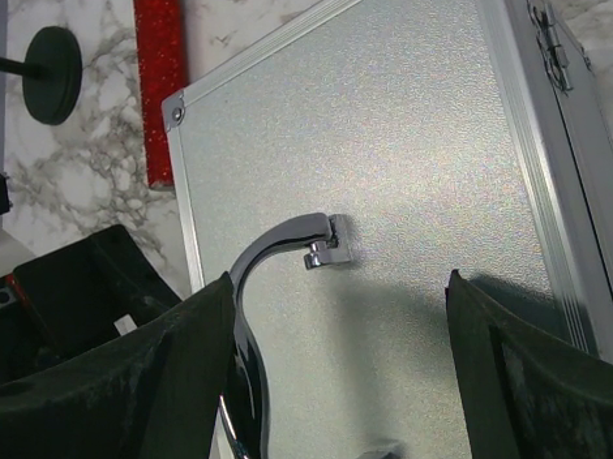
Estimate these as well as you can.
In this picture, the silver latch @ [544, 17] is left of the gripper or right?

Right.

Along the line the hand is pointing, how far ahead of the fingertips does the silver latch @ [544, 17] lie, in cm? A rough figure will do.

9 centimeters.

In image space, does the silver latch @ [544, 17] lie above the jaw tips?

Yes.

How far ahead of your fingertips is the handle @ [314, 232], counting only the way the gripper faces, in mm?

26 millimeters.

